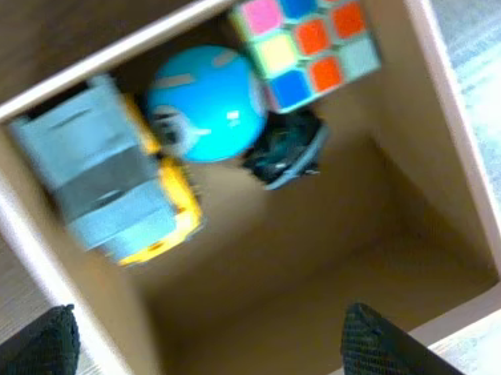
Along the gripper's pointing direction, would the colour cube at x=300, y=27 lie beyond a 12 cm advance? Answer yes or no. Yes
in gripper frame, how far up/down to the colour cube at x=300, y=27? Up by 4.5 cm
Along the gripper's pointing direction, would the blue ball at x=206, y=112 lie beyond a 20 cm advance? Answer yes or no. No
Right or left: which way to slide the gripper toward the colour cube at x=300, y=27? Right
